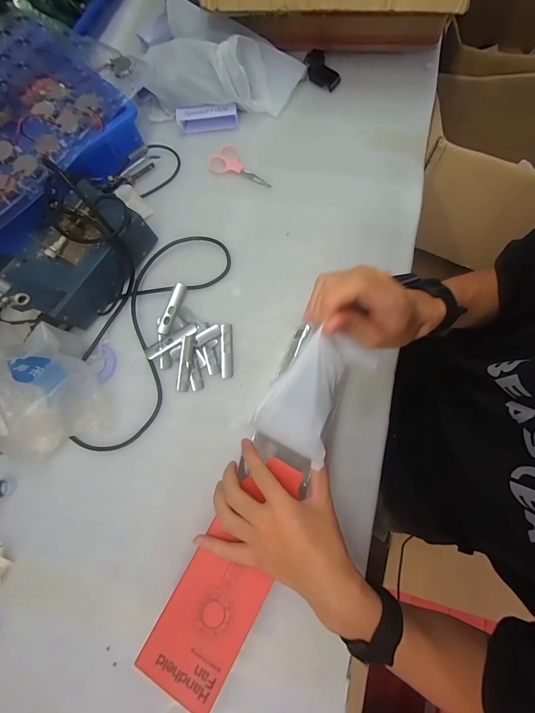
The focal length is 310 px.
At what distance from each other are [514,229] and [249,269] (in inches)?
17.27

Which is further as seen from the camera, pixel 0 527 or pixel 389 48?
pixel 389 48

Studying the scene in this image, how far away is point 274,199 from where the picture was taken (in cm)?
47.8

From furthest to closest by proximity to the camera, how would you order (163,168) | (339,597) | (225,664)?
(163,168) > (225,664) > (339,597)

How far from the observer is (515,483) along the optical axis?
26.1cm

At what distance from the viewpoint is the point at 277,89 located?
0.49 meters

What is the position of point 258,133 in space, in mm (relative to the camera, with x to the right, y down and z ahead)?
(-15, -379, 498)

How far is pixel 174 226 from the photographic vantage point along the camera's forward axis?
486mm

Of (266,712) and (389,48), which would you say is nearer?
(266,712)

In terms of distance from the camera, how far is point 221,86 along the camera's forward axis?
18.22 inches

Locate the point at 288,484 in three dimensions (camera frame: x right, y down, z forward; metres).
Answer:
(0.023, 0.128, 0.321)

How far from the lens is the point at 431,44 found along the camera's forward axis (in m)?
0.50

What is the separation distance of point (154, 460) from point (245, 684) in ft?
0.88

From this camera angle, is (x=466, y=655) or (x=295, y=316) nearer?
(x=466, y=655)

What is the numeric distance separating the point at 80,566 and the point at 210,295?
38.1 cm

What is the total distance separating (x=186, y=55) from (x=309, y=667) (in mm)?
862

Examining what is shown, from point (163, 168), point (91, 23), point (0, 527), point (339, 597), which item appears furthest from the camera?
point (91, 23)

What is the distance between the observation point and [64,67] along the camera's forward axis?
1.518 feet

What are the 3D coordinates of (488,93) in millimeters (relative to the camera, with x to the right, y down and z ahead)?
(426, -509, 541)

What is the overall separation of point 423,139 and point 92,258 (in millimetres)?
556

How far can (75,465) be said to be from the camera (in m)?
0.43

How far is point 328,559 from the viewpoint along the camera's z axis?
0.28 metres

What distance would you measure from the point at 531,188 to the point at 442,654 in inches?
22.93
